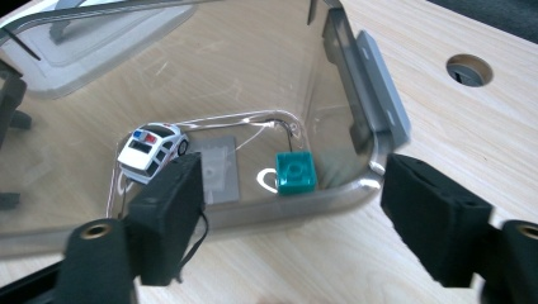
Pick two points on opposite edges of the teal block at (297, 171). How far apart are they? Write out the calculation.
True span ~ 3.3 cm
Endpoints: (276, 174), (315, 170)
Span in pixels = sqrt((315 - 276)**2 + (174 - 170)**2) = 39 px
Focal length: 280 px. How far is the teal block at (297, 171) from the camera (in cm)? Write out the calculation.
Distance = focal length * true span / span in pixels = 280 * 3.3 / 39 = 23.7 cm
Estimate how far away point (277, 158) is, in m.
0.240
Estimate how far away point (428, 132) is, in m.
0.281
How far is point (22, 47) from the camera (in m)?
0.191
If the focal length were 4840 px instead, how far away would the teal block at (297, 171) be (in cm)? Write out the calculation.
Distance = focal length * true span / span in pixels = 4840 * 3.3 / 39 = 409.5 cm
